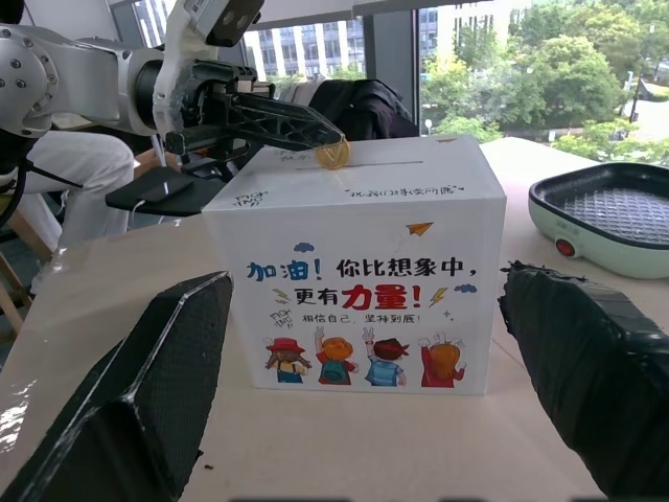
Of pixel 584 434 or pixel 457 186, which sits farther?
pixel 457 186

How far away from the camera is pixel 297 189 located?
24.7cm

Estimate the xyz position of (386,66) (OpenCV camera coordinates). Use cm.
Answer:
(14.5, -46.5, 104.0)

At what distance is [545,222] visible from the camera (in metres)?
0.418

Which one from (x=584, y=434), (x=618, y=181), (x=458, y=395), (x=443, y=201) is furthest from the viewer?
(x=618, y=181)

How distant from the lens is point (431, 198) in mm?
217

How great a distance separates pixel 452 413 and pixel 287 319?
128 millimetres

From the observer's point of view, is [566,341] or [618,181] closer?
[566,341]

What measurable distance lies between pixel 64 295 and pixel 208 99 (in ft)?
1.091

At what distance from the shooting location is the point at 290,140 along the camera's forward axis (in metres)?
0.271

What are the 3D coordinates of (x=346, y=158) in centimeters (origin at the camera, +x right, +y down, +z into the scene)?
(1.2, -6.1, 27.4)

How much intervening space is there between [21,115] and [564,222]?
1.491ft

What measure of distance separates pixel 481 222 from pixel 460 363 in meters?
0.101

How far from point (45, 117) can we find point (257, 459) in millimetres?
279

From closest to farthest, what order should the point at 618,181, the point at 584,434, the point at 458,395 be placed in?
the point at 584,434, the point at 458,395, the point at 618,181

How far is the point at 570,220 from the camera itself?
387 millimetres

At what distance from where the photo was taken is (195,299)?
81mm

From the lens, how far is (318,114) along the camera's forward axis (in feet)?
0.871

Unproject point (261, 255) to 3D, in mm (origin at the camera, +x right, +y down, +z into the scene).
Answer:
(-40, 3, 248)

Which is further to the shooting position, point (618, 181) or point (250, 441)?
point (618, 181)

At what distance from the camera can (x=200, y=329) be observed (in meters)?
0.081

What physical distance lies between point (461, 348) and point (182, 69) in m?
0.244

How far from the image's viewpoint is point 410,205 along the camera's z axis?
0.718 feet
